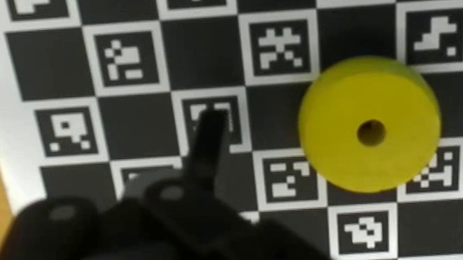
From where the picture was taken, the yellow disc is about 15.3 centimeters away.
To grasp the yellow disc, the gripper must open about 3.6 centimeters.
